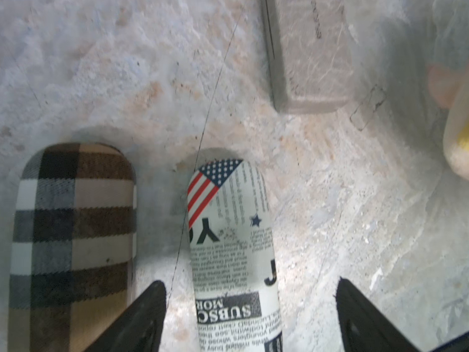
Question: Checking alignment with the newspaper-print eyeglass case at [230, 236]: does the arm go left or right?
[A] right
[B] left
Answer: [B] left

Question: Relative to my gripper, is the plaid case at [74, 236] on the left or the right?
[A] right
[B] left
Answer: [B] left

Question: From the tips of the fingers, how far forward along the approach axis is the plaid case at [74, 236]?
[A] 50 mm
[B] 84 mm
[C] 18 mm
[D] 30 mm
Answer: [D] 30 mm

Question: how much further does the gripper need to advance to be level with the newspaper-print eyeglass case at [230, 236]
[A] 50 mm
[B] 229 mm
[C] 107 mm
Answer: [A] 50 mm

